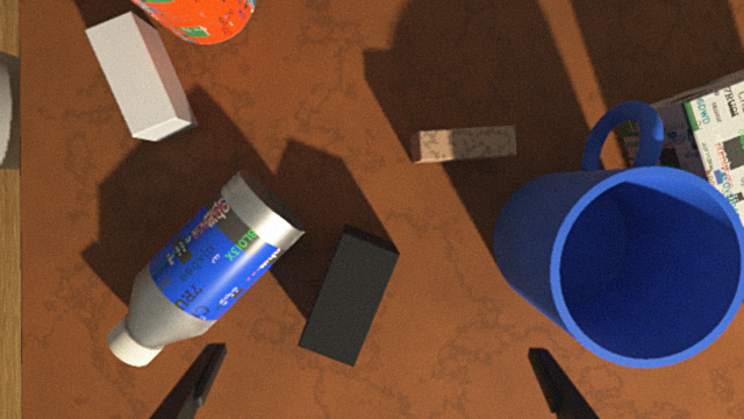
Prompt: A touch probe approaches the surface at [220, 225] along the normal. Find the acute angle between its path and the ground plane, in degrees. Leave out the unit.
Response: 70

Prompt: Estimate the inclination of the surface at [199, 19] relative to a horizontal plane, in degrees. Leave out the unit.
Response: 90

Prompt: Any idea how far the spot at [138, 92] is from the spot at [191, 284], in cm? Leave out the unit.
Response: 11.3

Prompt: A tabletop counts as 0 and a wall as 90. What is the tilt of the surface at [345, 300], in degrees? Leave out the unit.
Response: 0

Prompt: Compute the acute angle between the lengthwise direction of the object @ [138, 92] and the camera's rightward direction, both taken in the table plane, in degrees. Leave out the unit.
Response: 68

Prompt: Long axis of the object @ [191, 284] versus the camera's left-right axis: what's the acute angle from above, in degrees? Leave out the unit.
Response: 45

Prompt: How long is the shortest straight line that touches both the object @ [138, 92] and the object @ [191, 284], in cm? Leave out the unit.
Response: 4.4

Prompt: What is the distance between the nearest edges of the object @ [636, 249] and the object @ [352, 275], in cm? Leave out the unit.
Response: 6.7

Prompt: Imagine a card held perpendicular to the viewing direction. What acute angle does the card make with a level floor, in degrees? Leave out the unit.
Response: 5

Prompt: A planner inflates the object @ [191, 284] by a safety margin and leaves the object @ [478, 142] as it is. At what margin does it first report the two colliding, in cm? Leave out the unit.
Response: 8.0

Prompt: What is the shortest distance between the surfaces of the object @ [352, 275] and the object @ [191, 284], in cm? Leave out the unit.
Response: 2.1

